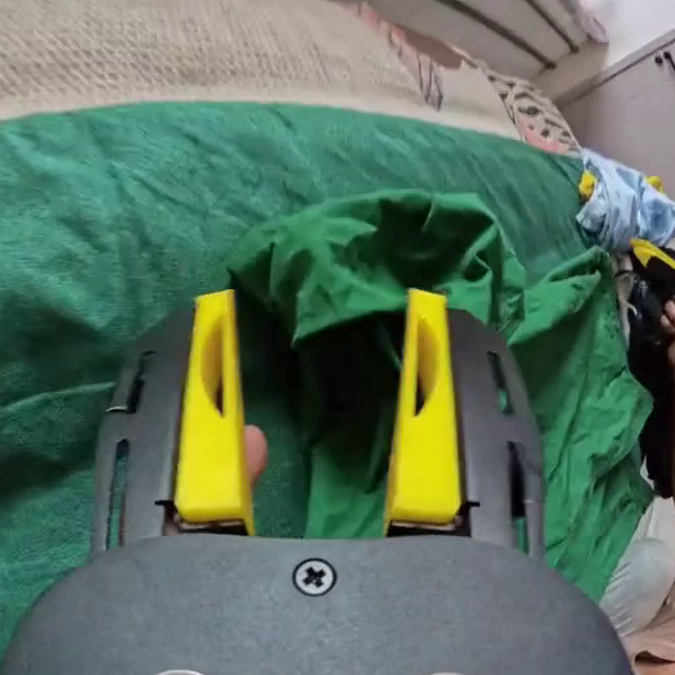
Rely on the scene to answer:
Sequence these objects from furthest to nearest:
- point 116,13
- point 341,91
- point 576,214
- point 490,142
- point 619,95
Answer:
point 619,95 → point 576,214 → point 490,142 → point 341,91 → point 116,13

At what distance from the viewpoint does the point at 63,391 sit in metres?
0.177

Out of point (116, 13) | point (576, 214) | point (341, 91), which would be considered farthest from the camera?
point (576, 214)

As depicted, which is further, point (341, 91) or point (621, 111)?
point (621, 111)

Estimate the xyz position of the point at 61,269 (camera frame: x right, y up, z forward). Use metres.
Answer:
(-0.163, 0.037, 0.174)

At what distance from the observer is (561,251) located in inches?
24.98

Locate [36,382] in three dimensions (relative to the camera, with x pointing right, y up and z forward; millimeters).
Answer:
(-173, -30, 165)

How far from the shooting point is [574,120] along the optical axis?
2.086 meters

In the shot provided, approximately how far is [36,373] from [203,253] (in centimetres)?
13.3

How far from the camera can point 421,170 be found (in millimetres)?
389

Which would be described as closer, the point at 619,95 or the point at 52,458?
the point at 52,458

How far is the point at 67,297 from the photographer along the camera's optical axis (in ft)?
0.578

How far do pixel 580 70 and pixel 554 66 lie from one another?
207mm

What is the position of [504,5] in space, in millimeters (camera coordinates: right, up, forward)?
(844, 1583, 1180)

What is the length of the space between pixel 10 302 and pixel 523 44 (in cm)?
262.2

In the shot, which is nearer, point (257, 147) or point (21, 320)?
point (21, 320)

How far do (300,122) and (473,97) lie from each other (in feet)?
1.696

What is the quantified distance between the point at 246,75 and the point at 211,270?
0.237 meters

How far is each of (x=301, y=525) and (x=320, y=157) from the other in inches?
12.23

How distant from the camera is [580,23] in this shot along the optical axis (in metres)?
1.432

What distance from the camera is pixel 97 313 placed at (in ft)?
0.618

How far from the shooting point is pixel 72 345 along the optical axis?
7.06 inches

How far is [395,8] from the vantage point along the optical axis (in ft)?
3.488
